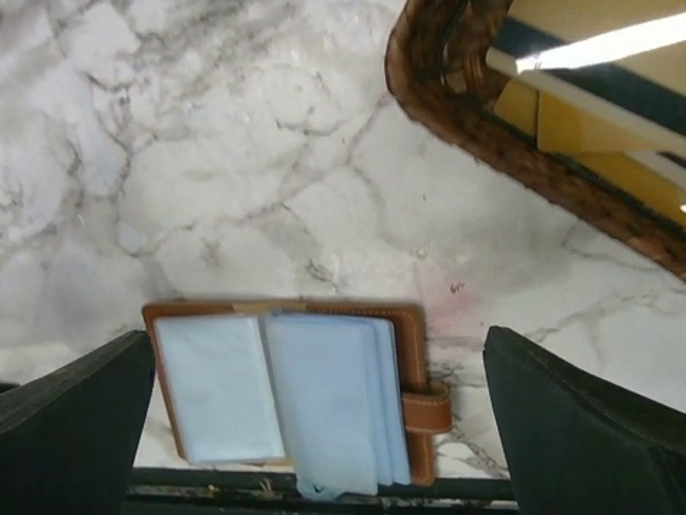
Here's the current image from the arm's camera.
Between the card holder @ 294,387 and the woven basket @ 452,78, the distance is 6.5 in.
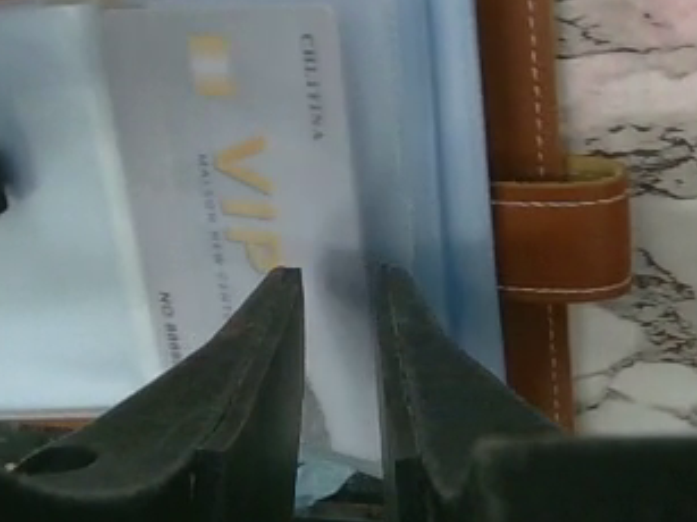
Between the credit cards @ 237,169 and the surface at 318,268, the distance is 0.9 in.
